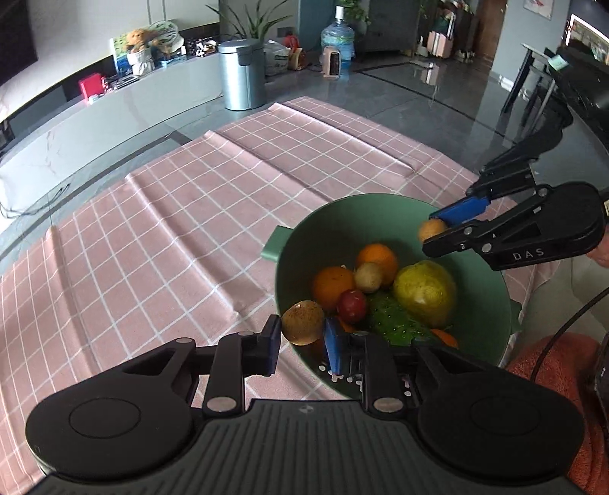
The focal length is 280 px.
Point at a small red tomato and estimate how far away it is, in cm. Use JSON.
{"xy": [352, 306], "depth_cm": 21.8}
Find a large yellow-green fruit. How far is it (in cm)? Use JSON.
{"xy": [423, 288], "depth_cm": 22.3}
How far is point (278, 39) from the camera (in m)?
1.783
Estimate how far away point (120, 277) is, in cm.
28.2
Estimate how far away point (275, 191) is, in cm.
37.5
